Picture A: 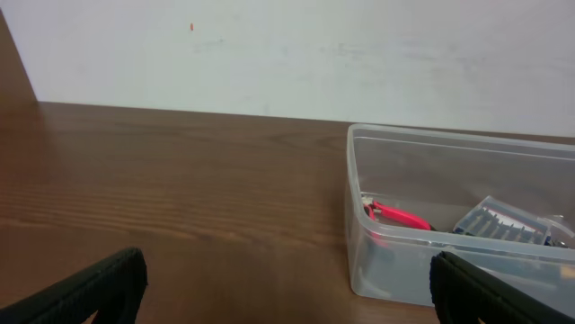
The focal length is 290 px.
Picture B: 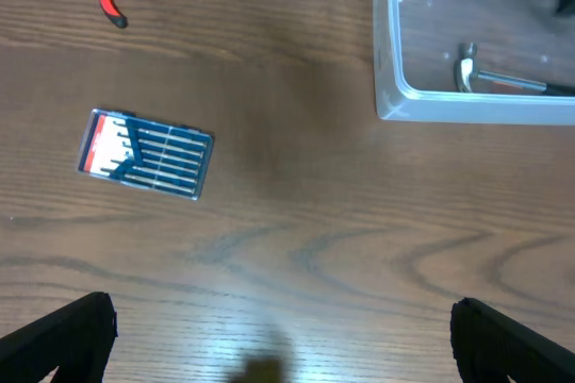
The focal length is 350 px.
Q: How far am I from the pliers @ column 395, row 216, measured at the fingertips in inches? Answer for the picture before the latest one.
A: approximately 11.5 inches
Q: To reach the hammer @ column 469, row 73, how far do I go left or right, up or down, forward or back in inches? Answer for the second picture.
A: 8.2 inches right; 0.9 inches up; 13.4 inches forward
